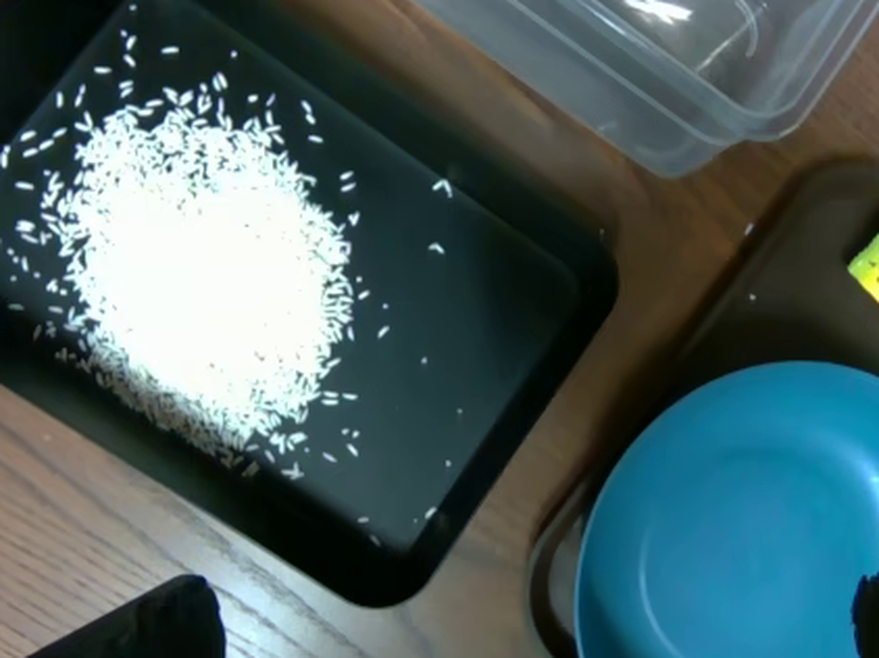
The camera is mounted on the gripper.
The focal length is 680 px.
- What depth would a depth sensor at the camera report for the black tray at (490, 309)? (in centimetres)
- 32.5 centimeters
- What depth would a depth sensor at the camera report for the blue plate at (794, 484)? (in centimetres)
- 34.1 centimeters
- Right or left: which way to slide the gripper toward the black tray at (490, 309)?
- Left
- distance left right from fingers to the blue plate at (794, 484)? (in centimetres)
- 13.2 centimeters to the right
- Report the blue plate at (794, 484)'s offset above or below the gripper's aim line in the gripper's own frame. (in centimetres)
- 12.9 centimeters down
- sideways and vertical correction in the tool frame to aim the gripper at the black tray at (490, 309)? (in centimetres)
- 2.1 centimeters to the left, 4.4 centimeters down
